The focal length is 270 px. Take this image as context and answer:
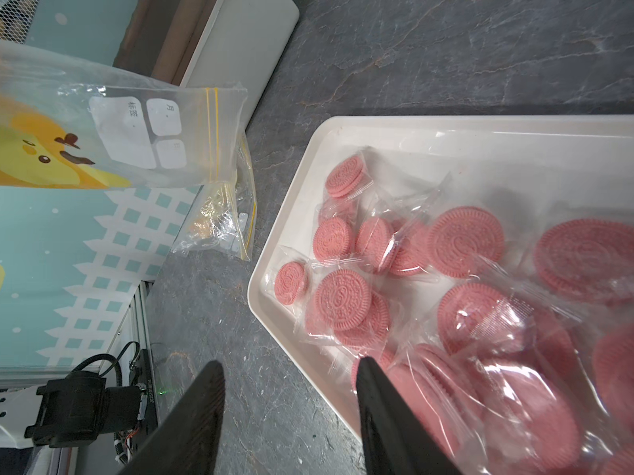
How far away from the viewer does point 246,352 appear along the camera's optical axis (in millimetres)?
325

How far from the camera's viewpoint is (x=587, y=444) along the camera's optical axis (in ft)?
0.428

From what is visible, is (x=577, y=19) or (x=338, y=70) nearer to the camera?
(x=577, y=19)

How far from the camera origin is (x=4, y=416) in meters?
0.308

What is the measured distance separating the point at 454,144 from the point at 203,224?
1.193 ft

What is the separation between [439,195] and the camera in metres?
0.222

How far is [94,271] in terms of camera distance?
58.4 centimetres

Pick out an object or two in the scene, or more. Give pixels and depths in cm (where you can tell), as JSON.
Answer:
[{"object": "clear ziploc bag", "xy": [35, 135]}, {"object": "table", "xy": [447, 61], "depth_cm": 25.6}, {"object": "white tray", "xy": [283, 214], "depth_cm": 32.2}]

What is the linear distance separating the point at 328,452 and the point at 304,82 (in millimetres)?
429

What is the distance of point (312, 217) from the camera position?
308 mm

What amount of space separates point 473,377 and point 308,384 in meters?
0.155

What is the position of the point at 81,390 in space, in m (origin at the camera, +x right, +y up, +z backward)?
(-0.346, -0.211, -0.358)

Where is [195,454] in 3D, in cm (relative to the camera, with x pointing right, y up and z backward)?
(-3.3, -5.4, -7.0)

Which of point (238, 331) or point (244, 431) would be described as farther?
point (238, 331)

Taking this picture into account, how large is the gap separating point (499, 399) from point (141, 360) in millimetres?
585

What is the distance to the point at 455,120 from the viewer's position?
0.211 metres

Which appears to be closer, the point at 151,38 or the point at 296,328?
the point at 296,328

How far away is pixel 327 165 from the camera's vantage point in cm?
31.5
